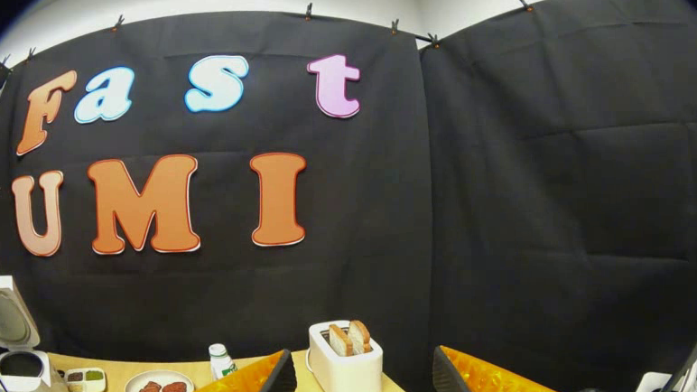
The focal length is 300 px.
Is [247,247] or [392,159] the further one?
[392,159]

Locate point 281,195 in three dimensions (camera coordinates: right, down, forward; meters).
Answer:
(-0.193, -0.004, 0.817)

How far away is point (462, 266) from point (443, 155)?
432 millimetres

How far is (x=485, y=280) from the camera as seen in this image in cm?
76.3

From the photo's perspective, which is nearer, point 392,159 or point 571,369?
point 571,369

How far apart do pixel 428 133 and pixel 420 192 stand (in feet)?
0.870

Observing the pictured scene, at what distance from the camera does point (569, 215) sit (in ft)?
1.831

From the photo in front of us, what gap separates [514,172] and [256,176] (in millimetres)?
727

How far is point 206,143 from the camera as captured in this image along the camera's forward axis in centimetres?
75.1

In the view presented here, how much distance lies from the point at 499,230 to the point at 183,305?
95.6 cm

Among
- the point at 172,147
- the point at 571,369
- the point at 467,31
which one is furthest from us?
the point at 467,31

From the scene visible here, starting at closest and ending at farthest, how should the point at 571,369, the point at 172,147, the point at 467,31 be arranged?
the point at 571,369 → the point at 172,147 → the point at 467,31

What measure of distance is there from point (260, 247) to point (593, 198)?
35.08 inches

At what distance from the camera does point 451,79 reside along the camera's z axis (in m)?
0.944

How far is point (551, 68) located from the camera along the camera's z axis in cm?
59.1

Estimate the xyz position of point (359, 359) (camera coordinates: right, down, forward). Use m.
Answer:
(0.019, 0.342, 0.460)

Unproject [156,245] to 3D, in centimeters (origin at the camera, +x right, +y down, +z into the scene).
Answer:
(-54.6, 14.1, 67.9)

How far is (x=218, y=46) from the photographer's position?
30.66 inches

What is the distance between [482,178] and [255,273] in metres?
0.747

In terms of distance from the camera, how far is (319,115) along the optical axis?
0.881 metres

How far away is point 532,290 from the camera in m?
0.618

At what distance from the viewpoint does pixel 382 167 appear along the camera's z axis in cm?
94.1

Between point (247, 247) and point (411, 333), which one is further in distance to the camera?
point (411, 333)
